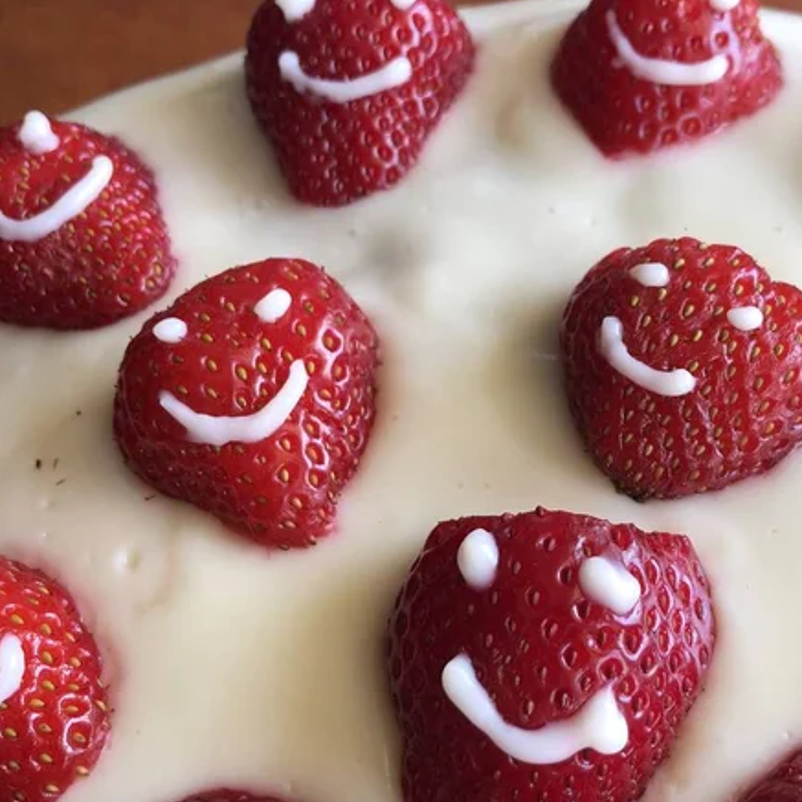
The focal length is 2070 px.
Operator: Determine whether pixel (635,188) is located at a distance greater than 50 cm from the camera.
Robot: No.
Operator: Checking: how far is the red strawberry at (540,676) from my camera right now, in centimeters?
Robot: 19.5 cm.
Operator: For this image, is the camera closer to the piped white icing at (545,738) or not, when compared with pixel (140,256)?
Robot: Yes.
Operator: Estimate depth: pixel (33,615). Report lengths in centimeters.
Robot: 20.6 cm.
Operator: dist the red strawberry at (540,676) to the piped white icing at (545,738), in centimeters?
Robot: 0.6 cm.
